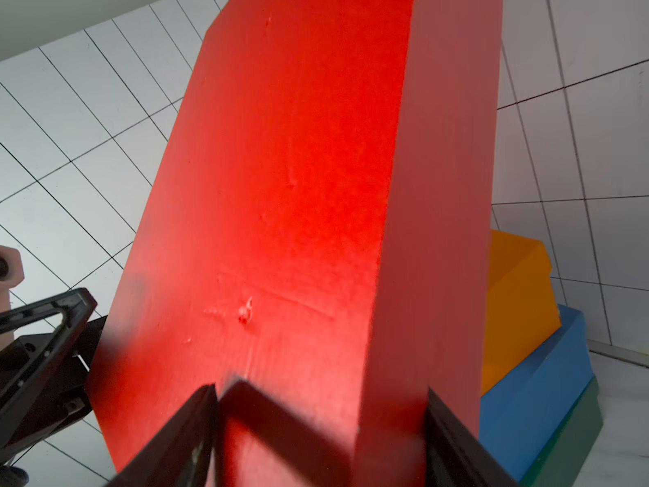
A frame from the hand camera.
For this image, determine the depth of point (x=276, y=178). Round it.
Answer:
Approx. 11cm.
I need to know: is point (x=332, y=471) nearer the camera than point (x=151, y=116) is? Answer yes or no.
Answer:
Yes.
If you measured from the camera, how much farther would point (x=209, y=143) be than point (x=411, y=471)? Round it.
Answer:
Approx. 10cm.
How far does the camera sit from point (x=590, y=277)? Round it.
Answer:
Approx. 48cm.
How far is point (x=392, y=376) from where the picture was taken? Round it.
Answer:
Approx. 7cm.
